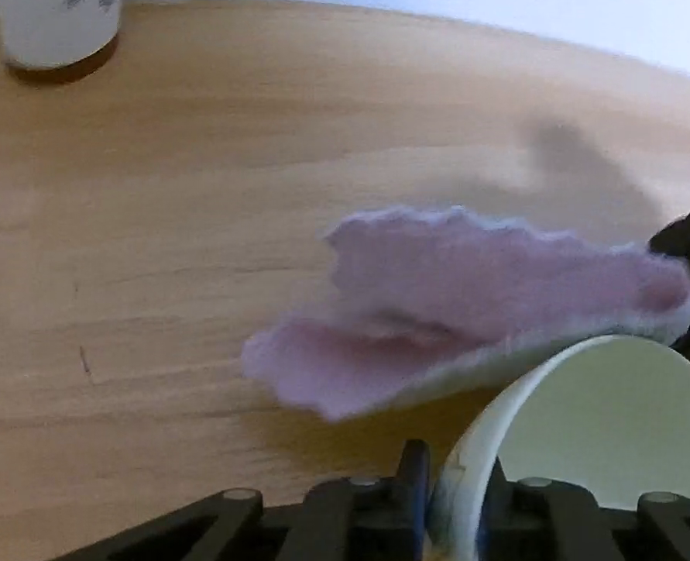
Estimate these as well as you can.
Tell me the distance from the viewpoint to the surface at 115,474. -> 17.9 cm
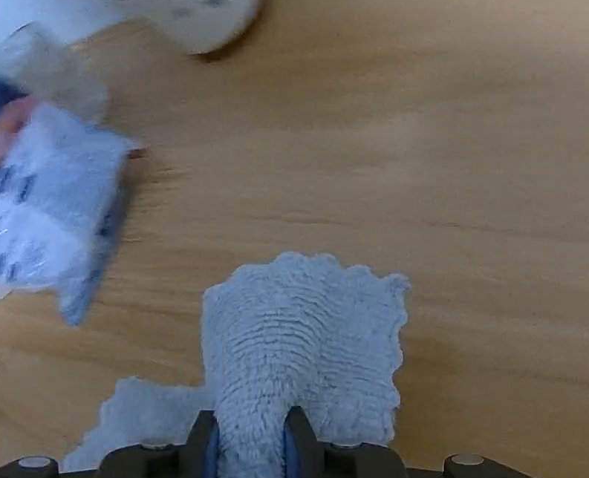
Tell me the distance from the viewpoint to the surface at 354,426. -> 13.7 cm
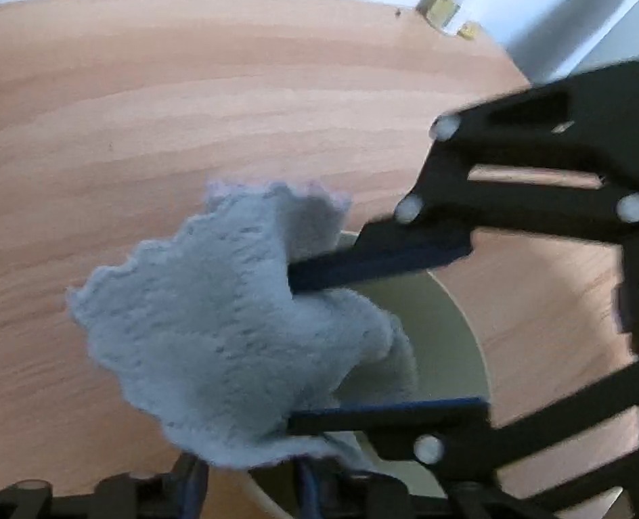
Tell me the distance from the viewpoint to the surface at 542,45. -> 69.6 cm
